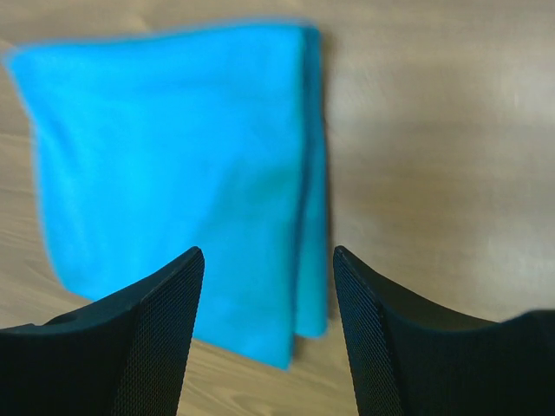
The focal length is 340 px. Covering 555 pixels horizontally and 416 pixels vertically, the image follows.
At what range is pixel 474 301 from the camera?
0.565ft

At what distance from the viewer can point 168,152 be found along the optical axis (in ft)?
0.72

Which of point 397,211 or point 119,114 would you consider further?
point 119,114

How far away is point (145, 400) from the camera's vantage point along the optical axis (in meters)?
0.09

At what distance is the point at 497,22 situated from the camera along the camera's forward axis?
0.458ft

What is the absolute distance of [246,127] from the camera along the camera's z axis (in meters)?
0.19

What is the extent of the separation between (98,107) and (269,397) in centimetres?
24.2

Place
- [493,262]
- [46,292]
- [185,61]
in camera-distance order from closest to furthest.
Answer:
1. [493,262]
2. [185,61]
3. [46,292]

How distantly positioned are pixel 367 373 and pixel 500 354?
5.7cm

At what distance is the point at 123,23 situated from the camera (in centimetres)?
22.0

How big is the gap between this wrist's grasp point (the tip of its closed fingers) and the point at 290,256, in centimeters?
4.8

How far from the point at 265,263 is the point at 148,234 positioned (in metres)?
0.10

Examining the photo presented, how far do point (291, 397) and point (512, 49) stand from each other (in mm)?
243

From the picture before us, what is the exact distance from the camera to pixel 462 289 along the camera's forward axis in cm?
17.3

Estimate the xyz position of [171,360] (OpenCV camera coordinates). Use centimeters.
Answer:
(-3.3, 4.6, 10.4)

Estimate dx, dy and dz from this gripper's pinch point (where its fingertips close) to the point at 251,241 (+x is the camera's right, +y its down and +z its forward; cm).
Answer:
(-1.1, -0.1, 5.5)

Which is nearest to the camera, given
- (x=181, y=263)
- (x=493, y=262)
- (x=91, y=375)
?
(x=91, y=375)

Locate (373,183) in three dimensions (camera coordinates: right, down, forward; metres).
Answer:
(0.049, -0.014, 0.179)

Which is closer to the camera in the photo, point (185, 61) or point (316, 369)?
point (185, 61)

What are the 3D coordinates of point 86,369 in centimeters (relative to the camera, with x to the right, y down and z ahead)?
(-3.5, 2.9, 6.0)

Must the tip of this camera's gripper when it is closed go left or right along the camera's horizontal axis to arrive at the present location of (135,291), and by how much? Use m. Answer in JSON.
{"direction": "left", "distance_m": 0.035}

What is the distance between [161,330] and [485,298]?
15.6cm

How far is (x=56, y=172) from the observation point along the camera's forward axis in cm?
26.3

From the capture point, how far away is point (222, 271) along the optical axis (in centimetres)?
21.8

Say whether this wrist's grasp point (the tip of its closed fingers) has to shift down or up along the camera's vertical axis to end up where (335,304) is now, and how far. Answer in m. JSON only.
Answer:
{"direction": "down", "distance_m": 0.038}

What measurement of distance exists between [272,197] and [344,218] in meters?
0.04
